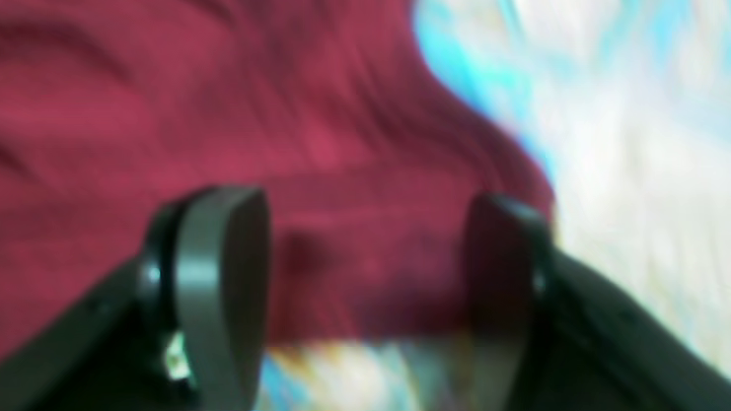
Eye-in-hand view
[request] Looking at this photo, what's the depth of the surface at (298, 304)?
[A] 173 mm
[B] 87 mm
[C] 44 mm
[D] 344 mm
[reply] A
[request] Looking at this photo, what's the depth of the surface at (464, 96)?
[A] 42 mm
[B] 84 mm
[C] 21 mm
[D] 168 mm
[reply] D
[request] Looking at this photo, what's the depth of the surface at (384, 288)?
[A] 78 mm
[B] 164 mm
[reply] B
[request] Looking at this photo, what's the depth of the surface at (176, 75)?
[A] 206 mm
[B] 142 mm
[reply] A
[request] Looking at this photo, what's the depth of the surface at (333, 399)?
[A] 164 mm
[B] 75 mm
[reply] A
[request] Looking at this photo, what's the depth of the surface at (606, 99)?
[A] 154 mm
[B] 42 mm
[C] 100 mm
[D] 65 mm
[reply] A
